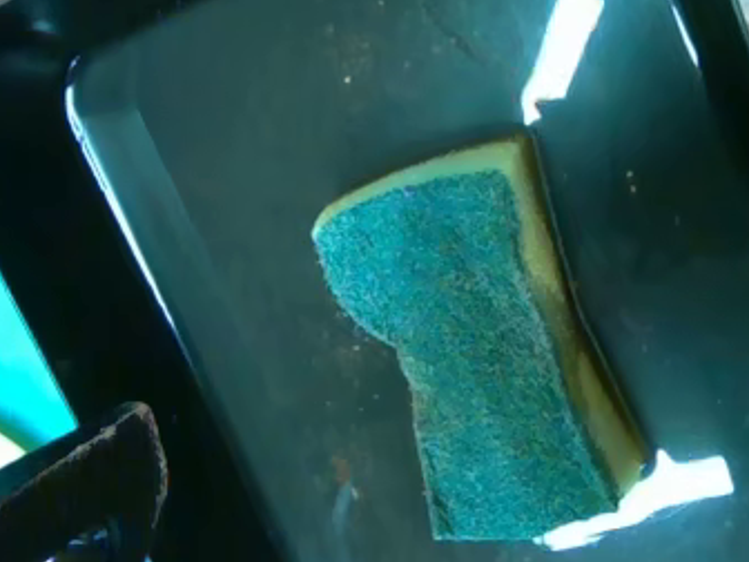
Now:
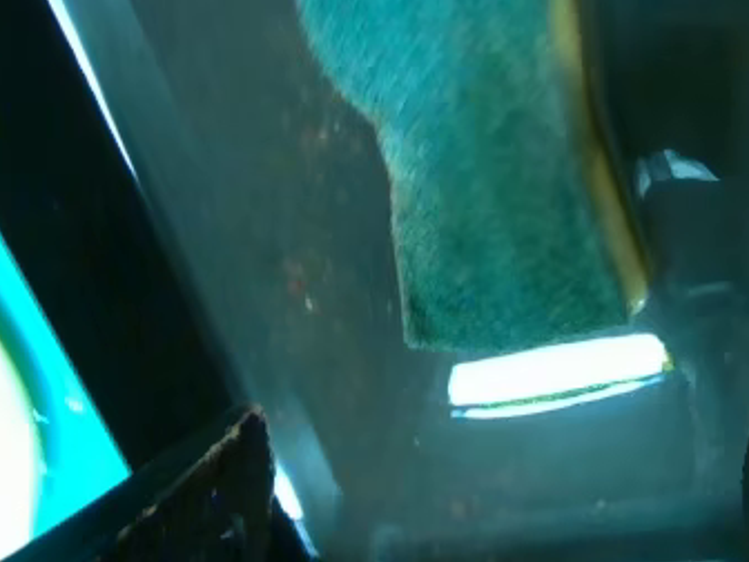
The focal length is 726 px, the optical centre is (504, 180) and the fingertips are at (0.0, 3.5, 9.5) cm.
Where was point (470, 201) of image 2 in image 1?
[473, 411]
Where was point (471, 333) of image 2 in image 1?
[486, 524]
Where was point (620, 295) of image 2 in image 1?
[611, 483]
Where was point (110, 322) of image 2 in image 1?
[184, 519]
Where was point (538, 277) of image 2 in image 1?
[537, 473]
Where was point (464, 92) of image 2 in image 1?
[459, 324]
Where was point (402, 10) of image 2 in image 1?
[403, 263]
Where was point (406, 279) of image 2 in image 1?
[430, 476]
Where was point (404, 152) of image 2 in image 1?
[418, 370]
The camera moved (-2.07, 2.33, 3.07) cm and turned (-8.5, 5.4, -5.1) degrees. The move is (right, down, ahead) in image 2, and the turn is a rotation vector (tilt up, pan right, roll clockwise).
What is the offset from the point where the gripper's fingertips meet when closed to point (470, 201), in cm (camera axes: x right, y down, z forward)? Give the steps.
Match in image 1: (473, 411)
Lens distortion: small
Corrected for the turn = (473, 411) rotated by (8.5, -5.4, 5.1) degrees = (391, 292)
Parallax in y = 292 - 201 = 91 px
Pixels from centre = 292 - 180 = 112 px
Depth = (focal length * move down - pixels from centre * move ahead) / parallax = (726 * 2.33 - 112 * 3.07) / 91 = (1691.58 - 343.84) / 91 = 1347.74 / 91 = 14.8 cm
Right of the camera = (x - centre x) * depth / focal length = (470 - 504) * 14.8 / 726 = -0.7 cm
Down from the camera = (y - centre y) * depth / focal length = (201 - 180) * 14.8 / 726 = 0.4 cm
Offset = (right, down, depth) - fingertips = (-0.7, 0.4, 14.8) - (0.0, 3.5, 9.5) = (-0.7, -3.1, 5.3) cm
Would closing now pinch that exact spot? no
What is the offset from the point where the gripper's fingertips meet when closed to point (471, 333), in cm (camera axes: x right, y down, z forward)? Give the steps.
Match in image 1: (486, 524)
Lens distortion: small
Corrected for the turn = (486, 524) rotated by (8.5, -5.4, 5.1) degrees = (396, 397)
Parallax in x = 396 - 471 = -75 px
Pixels from centre = 396 - 504 = -108 px
Depth = (focal length * move right - pixels from centre * move ahead) / parallax = (726 * (-2.07) - (-108) * 3.07) / (-75) = (-1502.82 - (-331.56)) / (-75) = -1171.26 / (-75) = 15.6 cm
Right of the camera = (x - centre x) * depth / focal length = (471 - 504) * 15.6 / 726 = -0.7 cm
Down from the camera = (y - centre y) * depth / focal length = (333 - 180) * 15.6 / 726 = 3.3 cm
Offset = (right, down, depth) - fingertips = (-0.7, 3.3, 15.6) - (0.0, 3.5, 9.5) = (-0.7, -0.2, 6.1) cm
Would closing now pinch that exact spot? no
